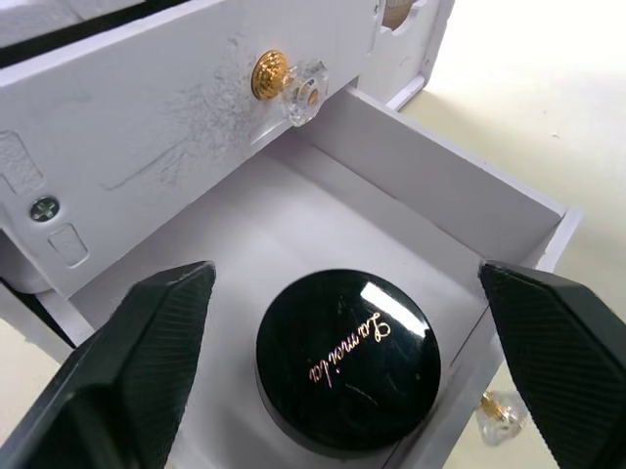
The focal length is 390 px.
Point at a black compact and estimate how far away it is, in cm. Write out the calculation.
Location: (343, 357)
Edges: (258, 372), (438, 352)
Size in the image = √((438 − 258)² + (372 − 352)²) = 181 px
Physical size ≈ 4.1 cm
Distance = focal length × physical size / size in the image = 390 × 4.1 / 181 = 8.8 cm
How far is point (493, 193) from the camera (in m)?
0.14
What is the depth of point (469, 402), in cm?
9.5
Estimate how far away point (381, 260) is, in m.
0.17
